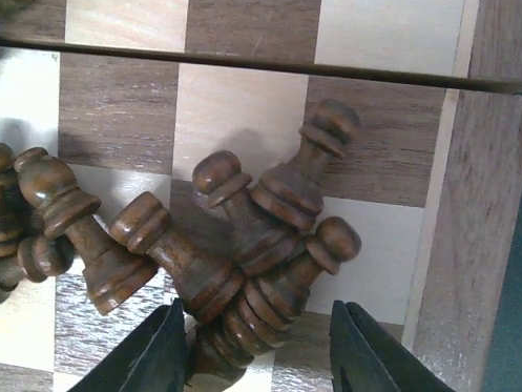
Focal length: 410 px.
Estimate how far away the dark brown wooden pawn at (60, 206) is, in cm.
9.8
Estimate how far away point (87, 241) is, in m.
0.09
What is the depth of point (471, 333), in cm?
9.9
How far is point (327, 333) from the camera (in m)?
0.10
